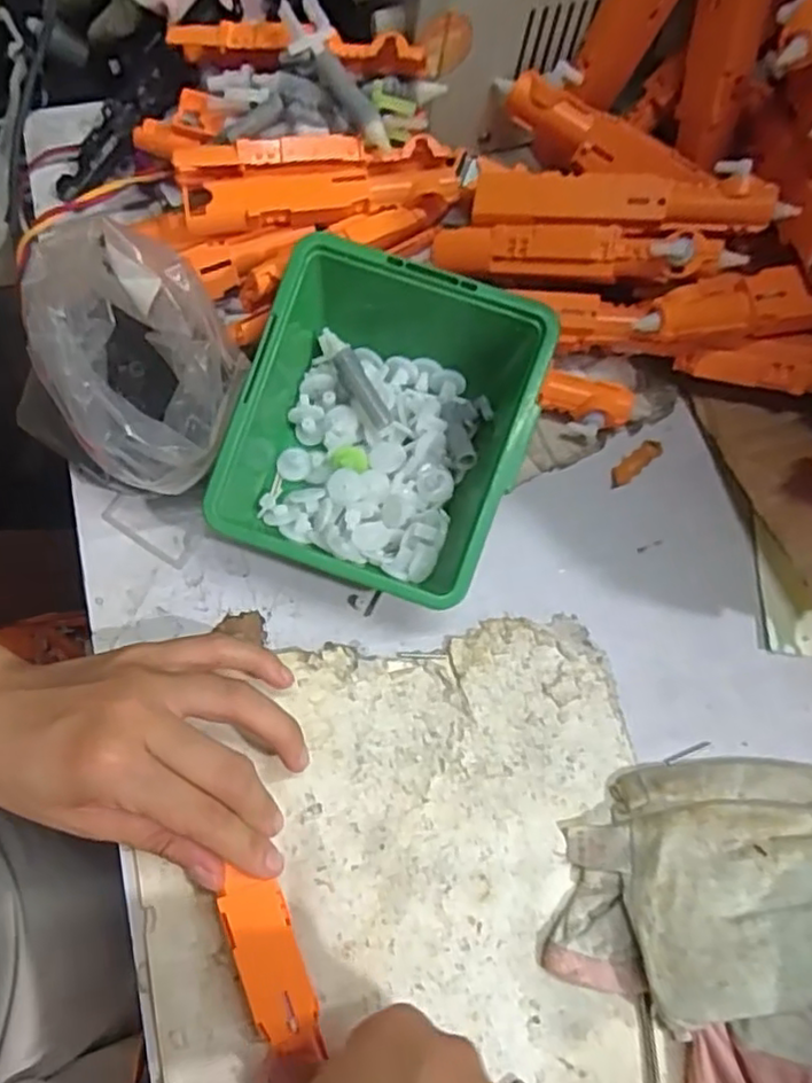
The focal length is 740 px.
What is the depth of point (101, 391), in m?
0.268
